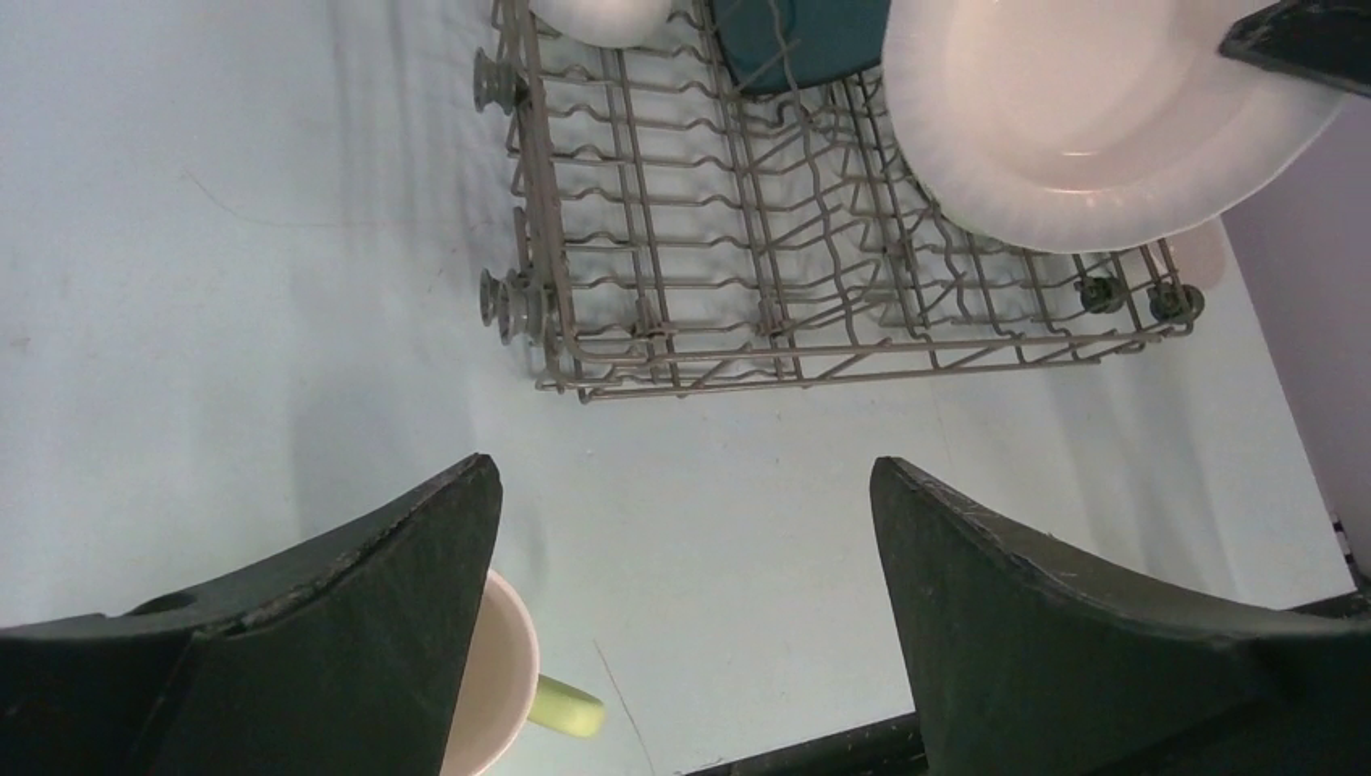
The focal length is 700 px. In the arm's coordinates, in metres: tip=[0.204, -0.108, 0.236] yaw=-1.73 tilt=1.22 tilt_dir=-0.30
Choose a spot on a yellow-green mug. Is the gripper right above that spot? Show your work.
Yellow-green mug: at (506, 694)
Going straight down, the gripper lands at: (519, 555)
Error right in the image: about -0.014 m
Error up in the image: about -0.057 m
Image right, in the arm's axes = (cos(yaw), sin(yaw)) = (cos(-1.73), sin(-1.73)) = (-0.159, -0.987)
Image up, in the arm's axes = (-sin(yaw), cos(yaw)) = (0.987, -0.159)
Move = error right * image right + error up * image up = -0.014 * (-0.159, -0.987) + (-0.057) * (0.987, -0.159) = (-0.054, 0.023) m
New position = tip + move = (0.204, -0.108) + (-0.054, 0.023) = (0.150, -0.085) m
Length of the move = sqrt((-0.054)^2 + 0.023^2) = 0.059 m
Lined up (within 0.02 m)? 0.059 >= 0.02, so no
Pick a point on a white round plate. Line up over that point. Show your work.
White round plate: at (1087, 133)
Going straight down, the gripper lands at: (519, 555)
Error right in the image: about 0.222 m
Error up in the image: about 0.187 m
Image right, in the arm's axes = (cos(yaw), sin(yaw)) = (cos(-1.73), sin(-1.73)) = (-0.159, -0.987)
Image up, in the arm's axes = (-sin(yaw), cos(yaw)) = (0.987, -0.159)
Move = error right * image right + error up * image up = 0.222 * (-0.159, -0.987) + 0.187 * (0.987, -0.159) = (0.149, -0.249) m
New position = tip + move = (0.204, -0.108) + (0.149, -0.249) = (0.353, -0.357) m
Length of the move = sqrt(0.149^2 + (-0.249)^2) = 0.290 m
Already lined up (within 0.02 m)? 0.290 >= 0.02, so no
